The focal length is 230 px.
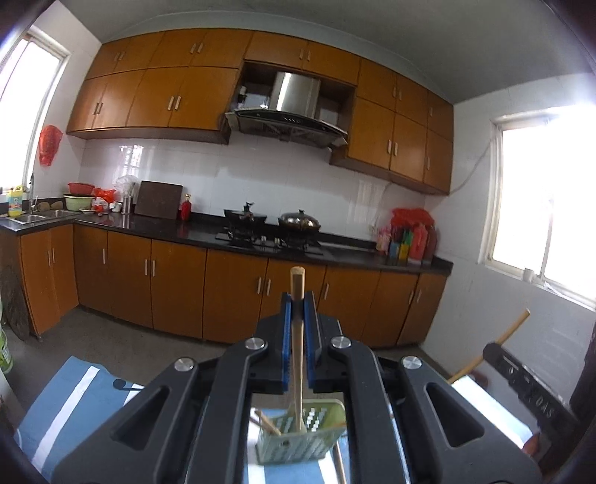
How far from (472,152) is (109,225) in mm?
2903

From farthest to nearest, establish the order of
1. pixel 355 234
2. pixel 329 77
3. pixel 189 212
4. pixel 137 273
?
pixel 355 234 → pixel 189 212 → pixel 329 77 → pixel 137 273

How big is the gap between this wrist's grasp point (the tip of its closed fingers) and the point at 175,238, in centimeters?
132.9

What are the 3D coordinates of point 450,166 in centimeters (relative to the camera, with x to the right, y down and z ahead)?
(144.9, -71.8, 172.2)

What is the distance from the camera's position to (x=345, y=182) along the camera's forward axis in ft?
6.37

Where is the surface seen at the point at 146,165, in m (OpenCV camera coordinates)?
(-1.321, -0.681, 1.600)

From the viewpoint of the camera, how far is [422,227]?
174.4cm

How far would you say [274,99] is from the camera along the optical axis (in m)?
1.41

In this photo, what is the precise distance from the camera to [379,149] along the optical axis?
1.57 meters

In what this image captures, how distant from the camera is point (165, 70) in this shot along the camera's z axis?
3.766 feet

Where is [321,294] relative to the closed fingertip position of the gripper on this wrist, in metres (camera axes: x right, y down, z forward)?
(0.156, 0.303, 1.336)

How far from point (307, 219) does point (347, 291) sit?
56.2 centimetres

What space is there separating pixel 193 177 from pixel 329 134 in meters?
1.13

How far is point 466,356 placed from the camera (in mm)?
1261

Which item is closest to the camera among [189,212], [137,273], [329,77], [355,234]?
[137,273]

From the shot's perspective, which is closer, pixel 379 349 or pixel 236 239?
pixel 236 239

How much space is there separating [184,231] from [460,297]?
2.15m

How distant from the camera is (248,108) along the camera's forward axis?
126.3 centimetres

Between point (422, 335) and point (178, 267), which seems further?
point (422, 335)

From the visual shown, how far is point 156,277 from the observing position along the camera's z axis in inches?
49.10

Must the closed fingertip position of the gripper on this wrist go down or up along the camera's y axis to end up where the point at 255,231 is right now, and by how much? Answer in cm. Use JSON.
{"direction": "up", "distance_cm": 11.4}

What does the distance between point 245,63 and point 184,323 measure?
1921 millimetres

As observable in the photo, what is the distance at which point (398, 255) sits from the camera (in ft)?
6.31

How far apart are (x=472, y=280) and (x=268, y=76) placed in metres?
2.30

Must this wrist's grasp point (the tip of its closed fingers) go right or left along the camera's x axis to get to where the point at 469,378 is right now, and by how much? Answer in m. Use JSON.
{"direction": "right", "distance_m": 0.607}

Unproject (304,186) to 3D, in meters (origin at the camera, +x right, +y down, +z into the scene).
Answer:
(0.059, -0.472, 1.884)

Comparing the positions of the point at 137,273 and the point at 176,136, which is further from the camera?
the point at 176,136
